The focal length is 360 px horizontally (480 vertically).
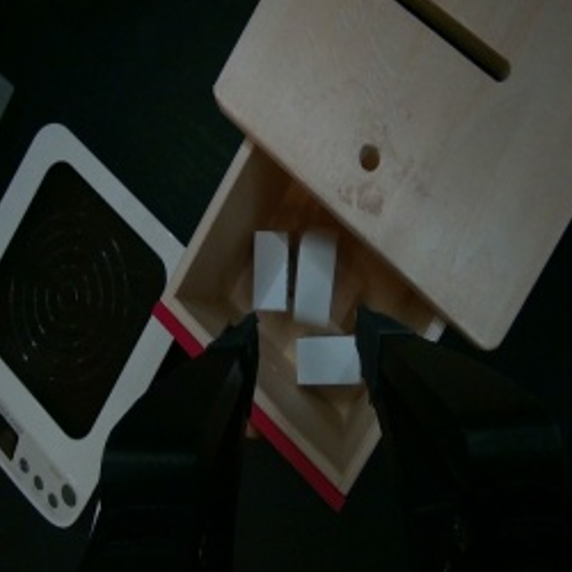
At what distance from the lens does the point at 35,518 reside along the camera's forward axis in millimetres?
259

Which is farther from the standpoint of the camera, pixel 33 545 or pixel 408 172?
pixel 33 545

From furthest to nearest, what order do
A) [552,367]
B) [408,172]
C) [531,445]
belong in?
[552,367]
[408,172]
[531,445]

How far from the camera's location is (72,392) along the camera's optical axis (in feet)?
0.82

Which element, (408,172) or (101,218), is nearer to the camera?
(408,172)

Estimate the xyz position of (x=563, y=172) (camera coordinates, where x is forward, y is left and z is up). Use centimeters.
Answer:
(13.7, -10.8, 3.3)

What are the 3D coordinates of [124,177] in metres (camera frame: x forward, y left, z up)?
(0.268, 0.120, 0.061)

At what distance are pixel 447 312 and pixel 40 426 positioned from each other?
0.27 m

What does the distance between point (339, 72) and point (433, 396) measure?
112 mm

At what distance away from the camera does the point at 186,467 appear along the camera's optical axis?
0.07 meters

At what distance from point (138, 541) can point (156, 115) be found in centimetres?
25.0

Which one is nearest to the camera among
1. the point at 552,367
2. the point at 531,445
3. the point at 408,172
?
the point at 531,445

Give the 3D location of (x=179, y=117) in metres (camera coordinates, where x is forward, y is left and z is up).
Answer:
(0.266, 0.079, 0.093)

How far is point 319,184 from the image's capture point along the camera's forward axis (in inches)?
5.89

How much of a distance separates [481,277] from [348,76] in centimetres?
8.2

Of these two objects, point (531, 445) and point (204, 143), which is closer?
point (531, 445)

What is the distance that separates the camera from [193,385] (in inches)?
3.64

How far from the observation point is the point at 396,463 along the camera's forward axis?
4.33 inches

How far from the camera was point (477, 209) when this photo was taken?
14.0 centimetres

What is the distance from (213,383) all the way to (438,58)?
0.434 feet

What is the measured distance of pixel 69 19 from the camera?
0.945ft

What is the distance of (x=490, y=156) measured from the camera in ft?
0.46

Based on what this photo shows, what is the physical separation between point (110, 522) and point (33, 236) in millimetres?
250
